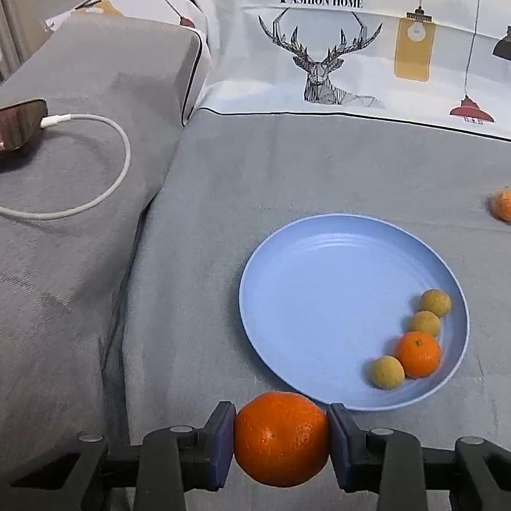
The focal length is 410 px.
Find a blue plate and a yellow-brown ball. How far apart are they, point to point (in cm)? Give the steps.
Blue plate: at (312, 286), depth: about 36.6 cm
Yellow-brown ball: at (387, 372), depth: about 30.7 cm
Offset in the image plane: about 8.8 cm
Depth offset = 36.6 - 30.7 = 5.9 cm
Straight-line distance = sqrt(offset in the image plane^2 + depth offset^2) = sqrt(8.8^2 + 5.9^2) = 10.6 cm
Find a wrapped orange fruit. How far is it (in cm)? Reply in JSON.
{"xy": [507, 205], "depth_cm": 43.0}
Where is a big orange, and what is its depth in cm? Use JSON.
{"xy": [281, 437], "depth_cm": 12.4}
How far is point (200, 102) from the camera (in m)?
0.55
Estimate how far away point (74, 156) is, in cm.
26.1
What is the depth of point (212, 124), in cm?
51.4
